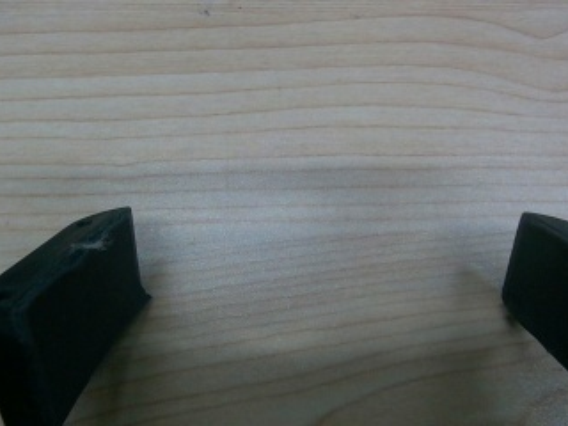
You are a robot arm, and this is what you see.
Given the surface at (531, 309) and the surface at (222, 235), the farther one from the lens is the surface at (222, 235).
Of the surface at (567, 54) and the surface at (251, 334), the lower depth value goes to the surface at (251, 334).
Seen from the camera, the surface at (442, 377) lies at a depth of 3.6in.
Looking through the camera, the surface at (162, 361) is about 3.7in away.
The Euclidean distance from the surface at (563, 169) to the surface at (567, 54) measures 2.0in.
